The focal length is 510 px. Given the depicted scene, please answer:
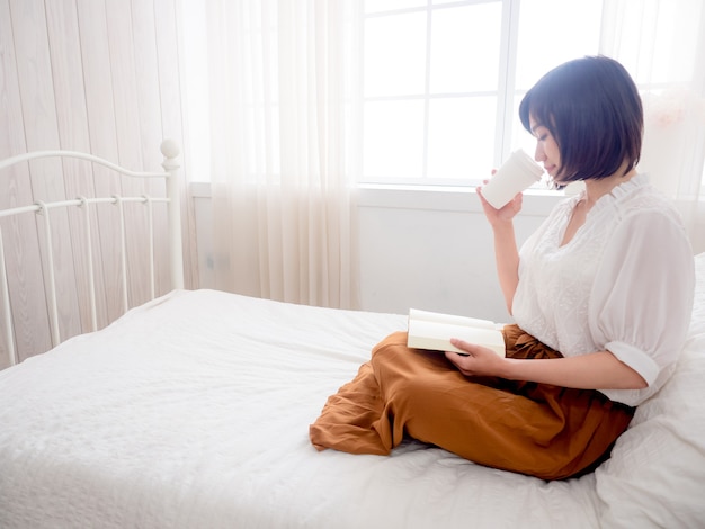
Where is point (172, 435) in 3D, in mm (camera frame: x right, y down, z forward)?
(-320, 304, 899)

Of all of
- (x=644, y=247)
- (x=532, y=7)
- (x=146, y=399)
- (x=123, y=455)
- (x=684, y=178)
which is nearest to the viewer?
(x=644, y=247)

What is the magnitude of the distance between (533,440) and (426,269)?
126cm

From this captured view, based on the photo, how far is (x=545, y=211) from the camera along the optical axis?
177 cm

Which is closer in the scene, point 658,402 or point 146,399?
point 658,402

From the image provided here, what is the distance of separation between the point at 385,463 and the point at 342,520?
128 mm

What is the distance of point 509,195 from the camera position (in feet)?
3.32

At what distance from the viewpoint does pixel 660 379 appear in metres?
0.77

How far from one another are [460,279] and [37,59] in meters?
1.62

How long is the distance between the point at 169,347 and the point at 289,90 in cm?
119

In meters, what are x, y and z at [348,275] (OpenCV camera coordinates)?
(-0.02, 0.04, 2.06)

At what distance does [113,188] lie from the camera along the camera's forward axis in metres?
1.91

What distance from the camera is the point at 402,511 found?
0.70 m

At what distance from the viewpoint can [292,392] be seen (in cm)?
107

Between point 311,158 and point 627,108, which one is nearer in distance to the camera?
point 627,108

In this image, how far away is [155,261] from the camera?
2162mm

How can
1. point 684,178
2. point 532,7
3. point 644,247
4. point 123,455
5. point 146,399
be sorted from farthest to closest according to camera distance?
point 532,7
point 684,178
point 146,399
point 123,455
point 644,247

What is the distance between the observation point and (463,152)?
2152 mm

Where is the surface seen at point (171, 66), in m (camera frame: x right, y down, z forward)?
(-0.78, -0.85, 2.17)

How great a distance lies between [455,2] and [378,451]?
6.05 feet

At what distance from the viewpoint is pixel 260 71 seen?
2107 millimetres

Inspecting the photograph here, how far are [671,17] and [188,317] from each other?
5.62 feet

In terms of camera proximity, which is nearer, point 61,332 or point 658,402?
point 658,402
